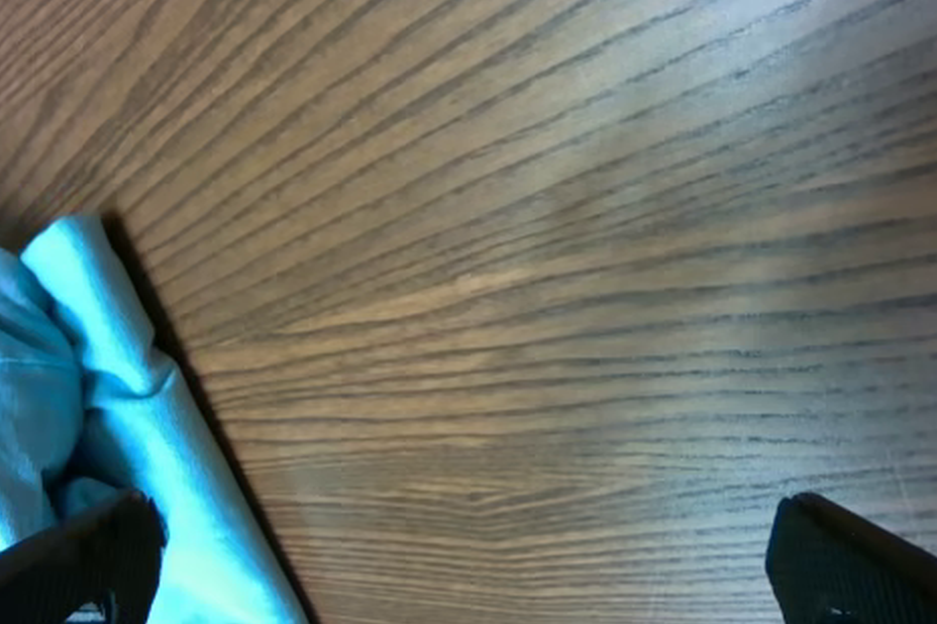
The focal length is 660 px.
fingertips → the cloth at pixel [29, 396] (centimeters) ... 23.8
